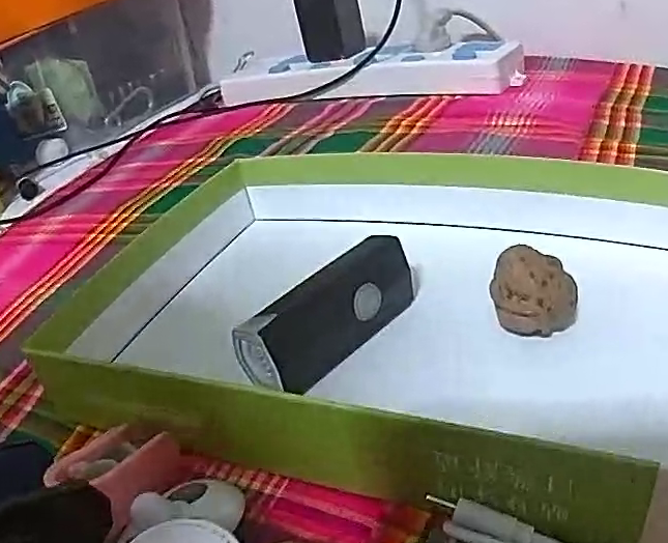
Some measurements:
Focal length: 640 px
Could you estimate how far the brown walnut at (x=532, y=288) is from the camera? [inches] No need to be exact. Tell me briefly. -> Approximately 8 inches.
Which of these two is further from the camera: the green-and-white box at (x=339, y=428), the black charger at (x=329, y=23)? Tell me briefly. -> The more distant is the black charger.
How far away from the viewer does the surface at (x=509, y=459) sit? [inches] No need to be exact. Tell me briefly. -> Looks like 5 inches.
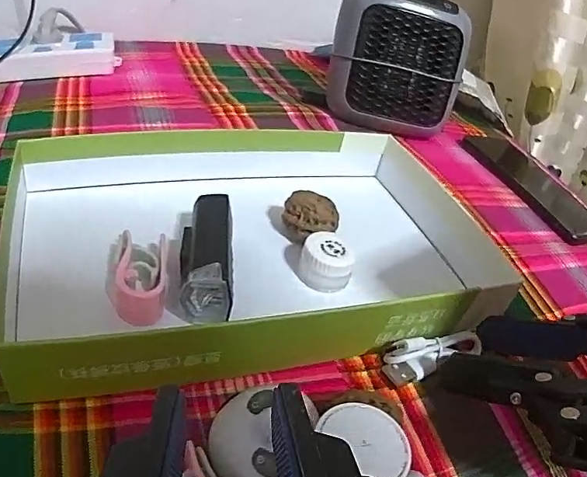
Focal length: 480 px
Could you estimate how far the white cap at (x=325, y=260) is from the camera? [inches] No need to be exact. Tell me briefly. -> Approximately 9 inches.
Which of these two is further from the camera: the black phone at (x=533, y=188), the pink clip at (x=137, y=277)? Tell me briefly. -> The more distant is the black phone.
How far away from the viewer does the walnut at (x=310, y=214) sit? [inches] No need to be exact. Tell me briefly. -> Looks like 10 inches.
